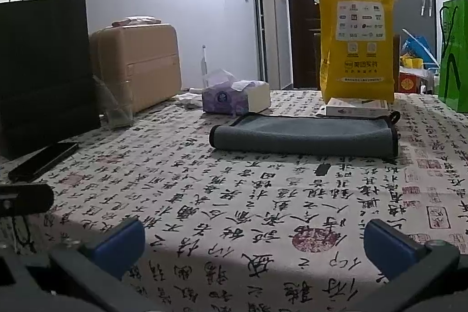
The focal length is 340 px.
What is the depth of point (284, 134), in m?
0.51
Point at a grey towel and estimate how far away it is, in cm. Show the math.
Position in the image: (253, 132)
Edge pixels: (209, 137), (397, 135)
Span in the image = sqrt((397 - 209)**2 + (137 - 135)**2) = 188 px
True span ~ 28.7 cm
Distance = focal length * true span / span in the image = 340 * 28.7 / 188 = 51.9 cm
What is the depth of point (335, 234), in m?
0.30
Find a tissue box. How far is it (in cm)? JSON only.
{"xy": [238, 98], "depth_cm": 73.8}
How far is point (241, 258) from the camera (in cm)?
27.6
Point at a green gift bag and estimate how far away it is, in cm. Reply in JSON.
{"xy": [467, 22], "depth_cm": 61.3}
